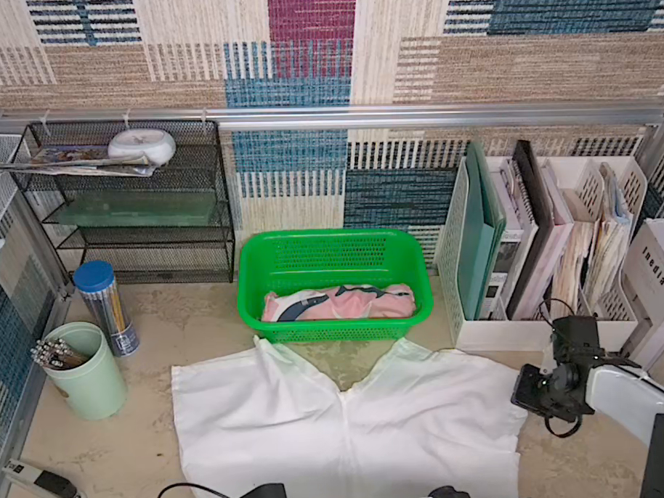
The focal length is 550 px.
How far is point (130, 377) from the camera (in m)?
1.059
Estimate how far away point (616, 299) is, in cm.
109.4
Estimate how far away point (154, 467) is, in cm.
94.6
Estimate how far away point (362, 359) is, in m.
1.090
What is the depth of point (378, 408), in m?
1.011
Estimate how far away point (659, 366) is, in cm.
104.2
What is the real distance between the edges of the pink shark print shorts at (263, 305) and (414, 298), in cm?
29.5
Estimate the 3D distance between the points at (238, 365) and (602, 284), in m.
0.719
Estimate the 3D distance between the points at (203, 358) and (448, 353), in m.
0.481
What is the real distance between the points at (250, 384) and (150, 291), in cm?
34.3
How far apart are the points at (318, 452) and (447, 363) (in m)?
0.309
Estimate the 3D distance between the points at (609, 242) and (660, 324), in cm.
17.0
